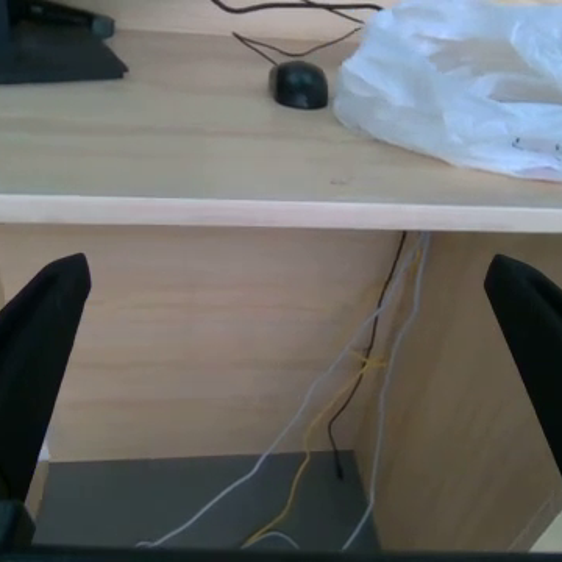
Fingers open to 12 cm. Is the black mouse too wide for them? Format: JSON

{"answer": false}

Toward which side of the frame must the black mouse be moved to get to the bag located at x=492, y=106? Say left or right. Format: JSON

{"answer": "right"}

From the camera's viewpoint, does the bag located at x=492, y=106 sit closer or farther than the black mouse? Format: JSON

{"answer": "closer"}

